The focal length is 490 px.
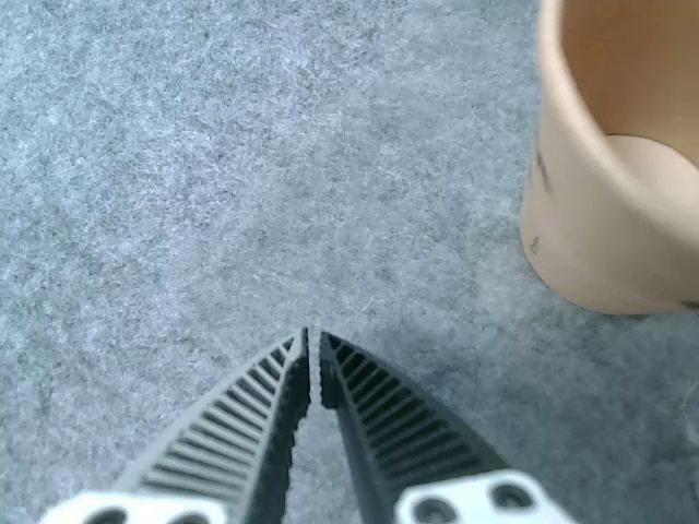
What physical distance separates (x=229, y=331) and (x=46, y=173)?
8.1cm

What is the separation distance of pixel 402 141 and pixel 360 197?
2.0 cm

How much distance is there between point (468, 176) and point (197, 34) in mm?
98

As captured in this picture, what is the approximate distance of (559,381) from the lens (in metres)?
0.128

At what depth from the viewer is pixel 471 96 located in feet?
0.471

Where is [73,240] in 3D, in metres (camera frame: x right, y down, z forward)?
(-0.084, -0.007, 0.153)

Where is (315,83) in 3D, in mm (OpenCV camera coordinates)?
(-10, -55, 151)

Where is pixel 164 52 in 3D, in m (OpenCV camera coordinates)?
(-0.059, -0.068, 0.160)

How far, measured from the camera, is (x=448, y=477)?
0.258 feet

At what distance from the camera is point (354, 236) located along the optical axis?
5.56 inches

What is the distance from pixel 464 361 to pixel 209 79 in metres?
0.116

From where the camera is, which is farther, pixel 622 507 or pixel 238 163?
pixel 238 163

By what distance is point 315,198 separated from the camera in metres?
0.145

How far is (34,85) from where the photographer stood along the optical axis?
0.165 metres

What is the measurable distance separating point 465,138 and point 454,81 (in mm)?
18

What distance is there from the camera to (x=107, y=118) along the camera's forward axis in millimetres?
159

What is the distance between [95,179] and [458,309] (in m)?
0.118

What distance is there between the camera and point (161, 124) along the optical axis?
15.6 centimetres

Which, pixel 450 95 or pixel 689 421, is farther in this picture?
pixel 450 95

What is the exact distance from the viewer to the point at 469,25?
14.7 centimetres

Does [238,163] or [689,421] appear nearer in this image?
[689,421]
